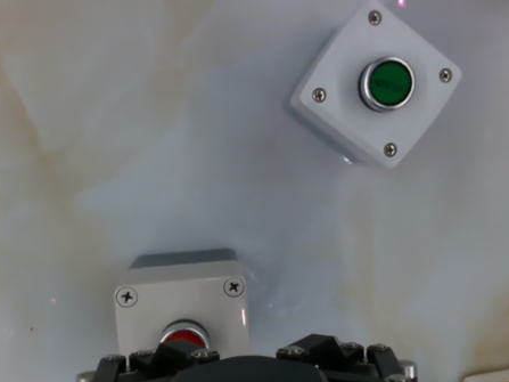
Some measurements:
- the green button near <390, 81> aperture needed (mm): 24
